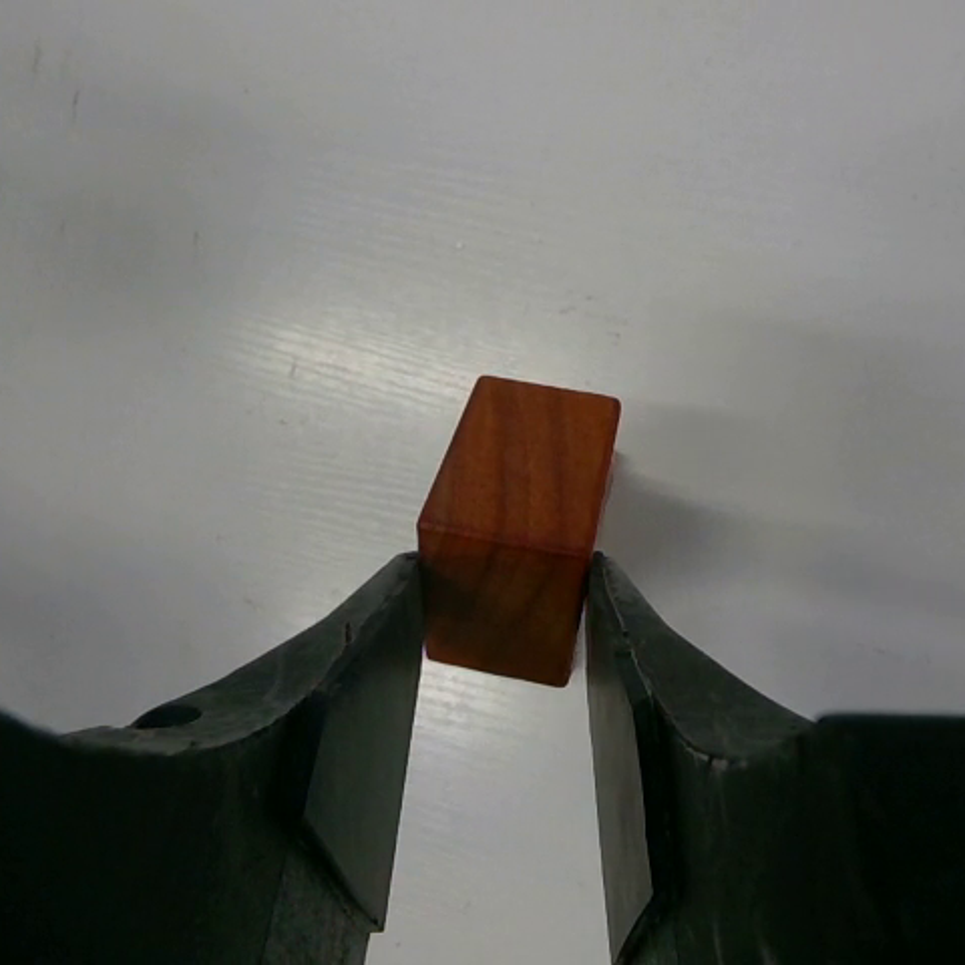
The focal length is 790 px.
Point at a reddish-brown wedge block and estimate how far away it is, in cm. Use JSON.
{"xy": [517, 527], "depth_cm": 13.2}
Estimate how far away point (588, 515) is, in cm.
13.5
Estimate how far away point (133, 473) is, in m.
0.34
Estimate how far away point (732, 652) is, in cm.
29.9
